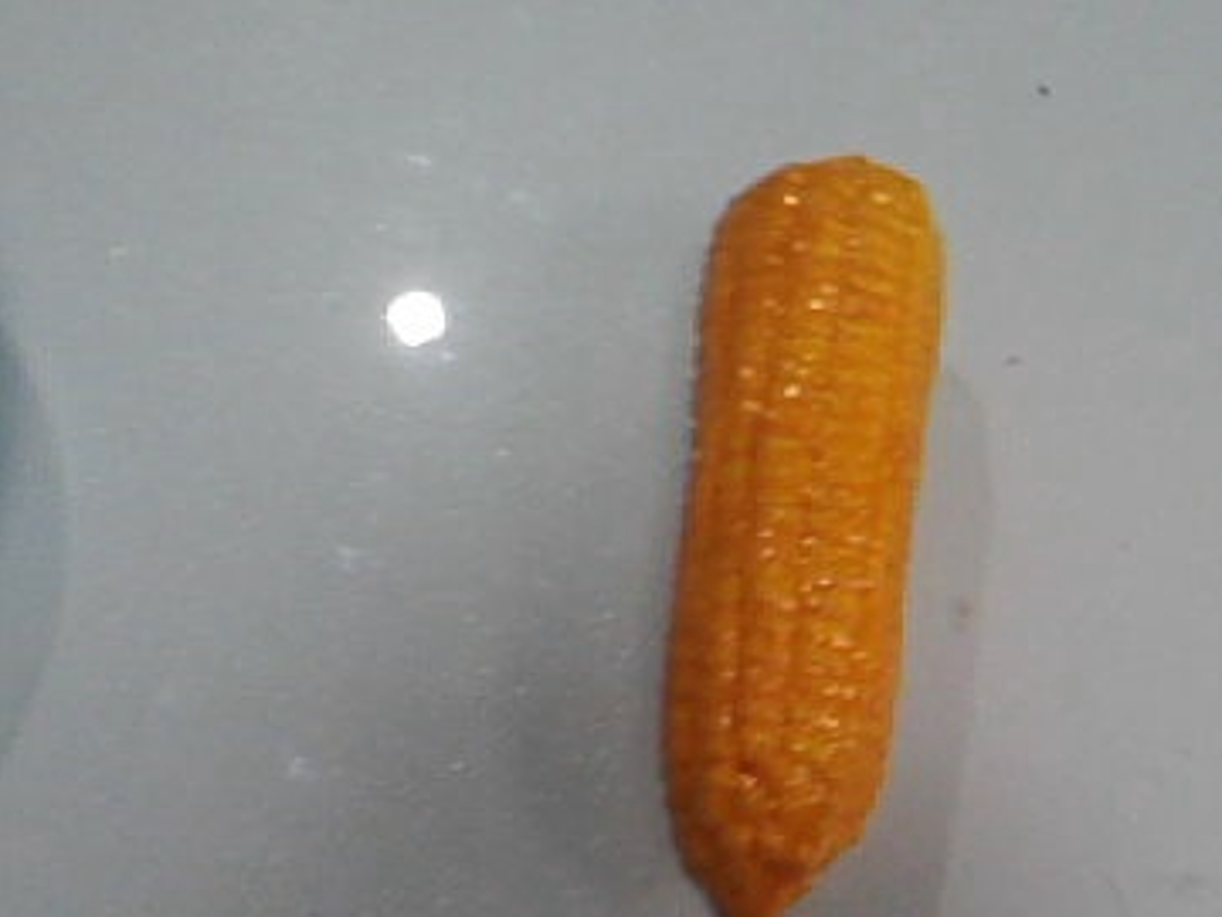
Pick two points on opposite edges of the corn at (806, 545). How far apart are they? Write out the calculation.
True size ≈ 3.7 cm
Edges: (684, 532), (907, 556)
Size in pixels = √((907 - 684)² + (556 - 532)²) = 224 px
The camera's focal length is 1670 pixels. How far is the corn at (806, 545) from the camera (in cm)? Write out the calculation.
Distance = focal length · true size / size in pixels = 1670 · 3.7 / 224 = 27.6 cm
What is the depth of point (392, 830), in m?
0.297
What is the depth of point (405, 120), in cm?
35.3
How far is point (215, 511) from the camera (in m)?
0.321
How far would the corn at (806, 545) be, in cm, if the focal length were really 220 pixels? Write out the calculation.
Distance = focal length · true size / size in pixels = 220 · 3.7 / 224 = 3.6 cm
